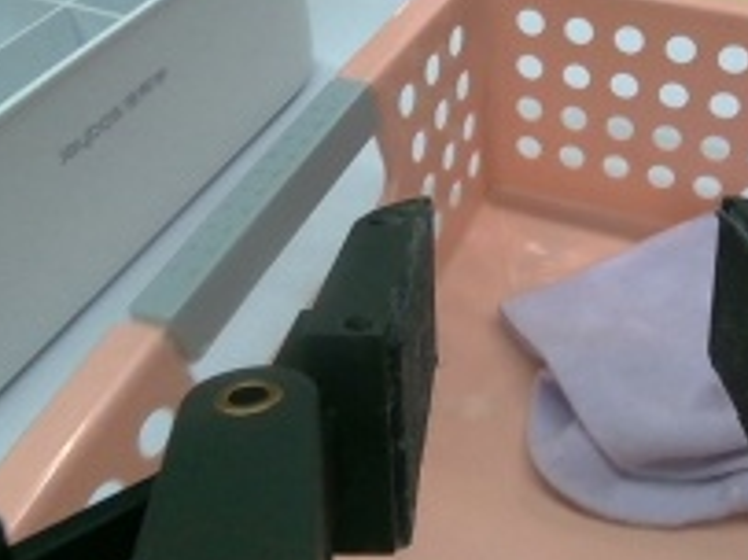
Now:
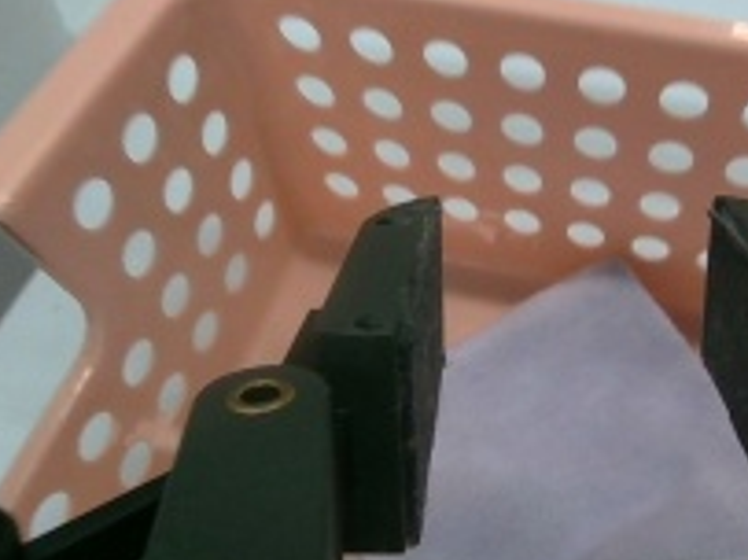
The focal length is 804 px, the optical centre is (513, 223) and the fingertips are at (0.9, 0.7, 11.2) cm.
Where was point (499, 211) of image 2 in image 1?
[644, 167]
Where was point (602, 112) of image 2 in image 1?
[732, 80]
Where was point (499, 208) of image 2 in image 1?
[644, 163]
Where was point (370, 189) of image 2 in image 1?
[550, 149]
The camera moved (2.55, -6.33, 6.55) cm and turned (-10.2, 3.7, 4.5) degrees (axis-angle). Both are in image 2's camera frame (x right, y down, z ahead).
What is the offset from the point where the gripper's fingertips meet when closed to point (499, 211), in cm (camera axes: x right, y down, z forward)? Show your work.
In image 1: (644, 167)
Lens distortion: small
Without the rotation = (644, 167) rotated by (10.2, -3.7, -4.5) degrees = (584, 13)
Shift in y = 13 - 211 = -198 px
Pixels from centre = 13 - 223 = -210 px
Depth = (focal length * move down - pixels from centre * move ahead) / shift = (804 * (-6.33) - (-210) * 6.55) / (-198) = (-5089.32 - (-1375.5)) / (-198) = -3713.82 / (-198) = 18.8 cm
Right of the camera = (x - centre x) * depth / focal length = (499 - 513) * 18.8 / 804 = -0.3 cm
Down from the camera = (y - centre y) * depth / focal length = (211 - 223) * 18.8 / 804 = -0.3 cm
Offset = (right, down, depth) - fingertips = (-0.3, -0.3, 18.8) - (0.9, 0.7, 11.2) = (-1.2, -1.0, 7.6) cm
Between the fingers? no
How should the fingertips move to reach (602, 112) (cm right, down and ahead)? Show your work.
In image 1: (732, 80)
Lens distortion: small
Without the rotation = (732, 80) rotated by (10.2, -3.7, -4.5) degrees = (669, -86)
Shift in y = -86 - 112 = -198 px
Pixels from centre = -86 - 223 = -309 px
Depth = (focal length * move down - pixels from centre * move ahead) / shift = (804 * (-6.33) - (-309) * 6.55) / (-198) = (-5089.32 - (-2023.95)) / (-198) = -3065.37 / (-198) = 15.5 cm
Right of the camera = (x - centre x) * depth / focal length = (602 - 513) * 15.5 / 804 = 1.7 cm
Down from the camera = (y - centre y) * depth / focal length = (112 - 223) * 15.5 / 804 = -2.1 cm
Offset = (right, down, depth) - fingertips = (1.7, -2.1, 15.5) - (0.9, 0.7, 11.2) = (0.8, -2.8, 4.3) cm
Between the fingers? no
